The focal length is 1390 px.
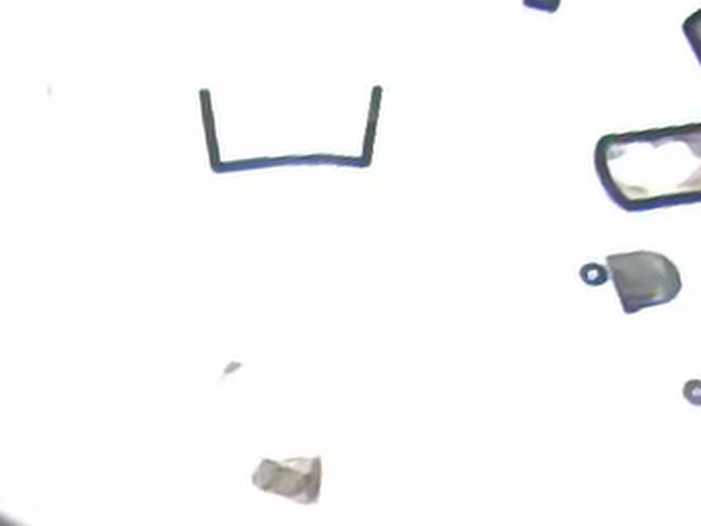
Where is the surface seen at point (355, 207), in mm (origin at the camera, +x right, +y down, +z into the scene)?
(1, -9, 235)

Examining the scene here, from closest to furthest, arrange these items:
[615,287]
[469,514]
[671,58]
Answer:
1. [469,514]
2. [615,287]
3. [671,58]

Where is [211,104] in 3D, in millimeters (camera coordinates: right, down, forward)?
(-24, -28, 243)

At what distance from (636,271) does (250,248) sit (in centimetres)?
6.4

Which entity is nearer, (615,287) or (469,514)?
(469,514)

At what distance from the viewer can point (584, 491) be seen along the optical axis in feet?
0.698

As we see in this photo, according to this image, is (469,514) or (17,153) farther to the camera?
(17,153)

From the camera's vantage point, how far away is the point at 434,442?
8.45 inches

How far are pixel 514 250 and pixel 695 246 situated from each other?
3.0cm

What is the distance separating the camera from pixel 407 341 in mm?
223

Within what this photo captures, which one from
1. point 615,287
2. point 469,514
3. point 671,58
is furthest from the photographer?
point 671,58

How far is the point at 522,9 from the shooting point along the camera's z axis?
25.9 cm

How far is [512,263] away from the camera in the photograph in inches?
9.12

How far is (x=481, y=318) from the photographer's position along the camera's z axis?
22.6 centimetres

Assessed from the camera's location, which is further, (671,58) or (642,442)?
(671,58)

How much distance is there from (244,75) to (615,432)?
0.294 feet

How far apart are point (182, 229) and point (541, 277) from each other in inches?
2.36

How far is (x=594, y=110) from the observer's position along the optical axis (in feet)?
0.812

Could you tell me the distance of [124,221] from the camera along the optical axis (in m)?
0.231

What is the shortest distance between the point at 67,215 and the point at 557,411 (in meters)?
0.087

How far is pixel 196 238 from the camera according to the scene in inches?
9.07

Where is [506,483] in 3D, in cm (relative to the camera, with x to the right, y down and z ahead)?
(2.4, 3.4, 21.2)
